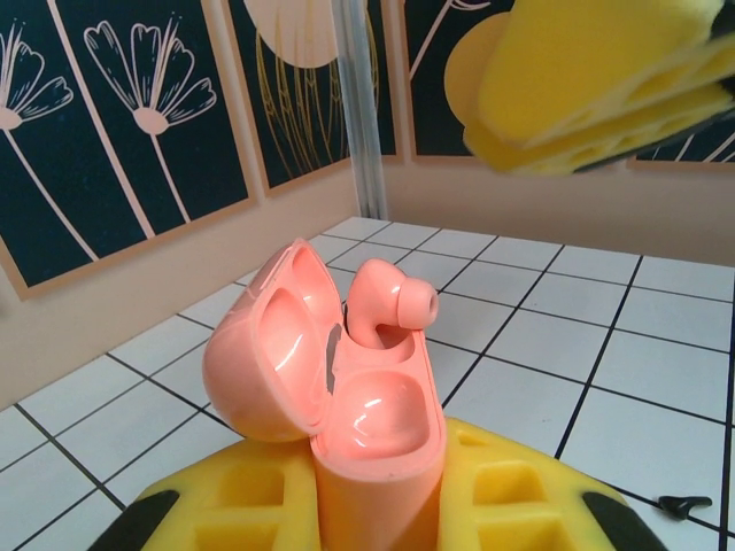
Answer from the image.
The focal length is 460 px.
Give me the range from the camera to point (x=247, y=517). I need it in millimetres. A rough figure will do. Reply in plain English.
Point (x=247, y=517) has a depth from the camera of 63 millimetres.
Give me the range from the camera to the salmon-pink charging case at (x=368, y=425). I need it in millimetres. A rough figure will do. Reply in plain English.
The salmon-pink charging case at (x=368, y=425) has a depth from the camera of 78 millimetres.
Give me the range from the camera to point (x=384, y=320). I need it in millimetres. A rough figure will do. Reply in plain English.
Point (x=384, y=320) has a depth from the camera of 95 millimetres.
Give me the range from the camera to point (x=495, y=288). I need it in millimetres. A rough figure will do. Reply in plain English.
Point (x=495, y=288) has a depth from the camera of 576 millimetres.
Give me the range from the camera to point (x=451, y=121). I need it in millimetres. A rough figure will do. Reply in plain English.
Point (x=451, y=121) has a depth from the camera of 754 millimetres.
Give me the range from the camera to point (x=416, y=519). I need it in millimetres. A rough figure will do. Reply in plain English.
Point (x=416, y=519) has a depth from the camera of 69 millimetres.
